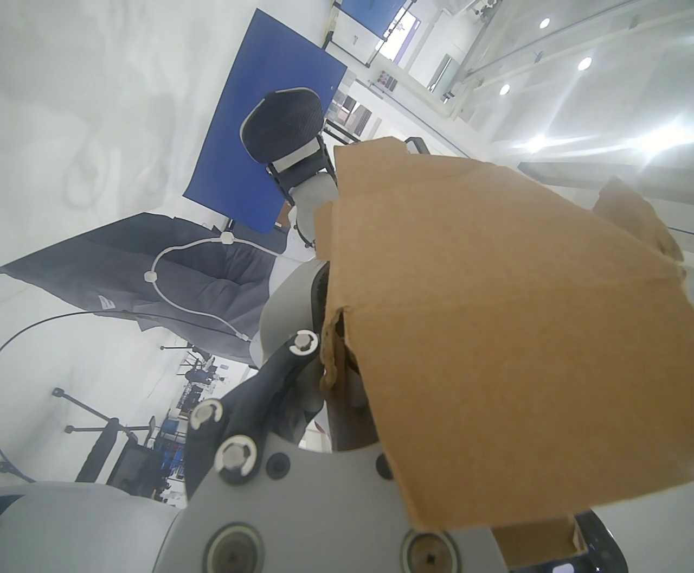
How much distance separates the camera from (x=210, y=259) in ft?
2.748

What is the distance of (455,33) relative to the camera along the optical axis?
5067mm

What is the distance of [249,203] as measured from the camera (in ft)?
1.940

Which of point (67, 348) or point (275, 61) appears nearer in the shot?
point (275, 61)

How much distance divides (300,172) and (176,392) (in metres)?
5.248

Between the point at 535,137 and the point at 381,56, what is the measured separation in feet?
10.744

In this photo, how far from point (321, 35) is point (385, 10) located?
1391mm

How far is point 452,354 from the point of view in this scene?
0.220ft

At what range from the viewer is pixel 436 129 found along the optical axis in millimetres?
5380

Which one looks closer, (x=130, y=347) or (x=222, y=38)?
(x=222, y=38)

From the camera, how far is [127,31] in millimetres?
193

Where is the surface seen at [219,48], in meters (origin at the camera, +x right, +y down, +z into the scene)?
(-0.174, -0.351, 0.361)

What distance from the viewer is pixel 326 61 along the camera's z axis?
517mm

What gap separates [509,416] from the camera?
61mm

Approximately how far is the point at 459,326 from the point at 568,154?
5973 millimetres

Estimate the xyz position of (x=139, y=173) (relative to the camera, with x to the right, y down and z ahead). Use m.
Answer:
(-0.255, -0.145, 0.322)

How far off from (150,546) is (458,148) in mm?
6785

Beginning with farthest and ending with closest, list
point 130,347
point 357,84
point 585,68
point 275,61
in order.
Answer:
point 357,84, point 585,68, point 130,347, point 275,61

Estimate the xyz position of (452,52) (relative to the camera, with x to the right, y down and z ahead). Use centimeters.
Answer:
(247.7, -500.9, 525.5)

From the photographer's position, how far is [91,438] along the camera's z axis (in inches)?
75.80

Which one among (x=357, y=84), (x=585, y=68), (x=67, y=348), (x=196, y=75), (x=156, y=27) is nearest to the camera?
(x=156, y=27)

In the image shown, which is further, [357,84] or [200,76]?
[357,84]

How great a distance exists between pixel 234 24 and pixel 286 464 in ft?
1.807
